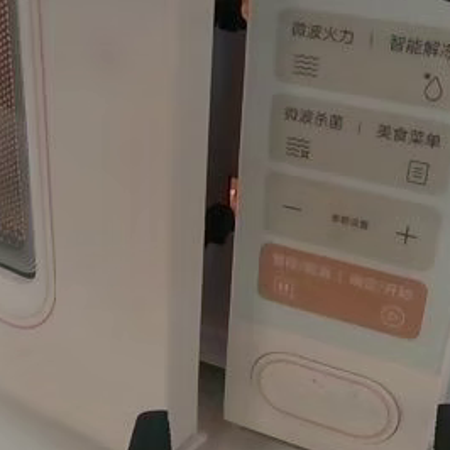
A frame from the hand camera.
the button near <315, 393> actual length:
5.8 cm.
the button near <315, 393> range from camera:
25.2 cm.
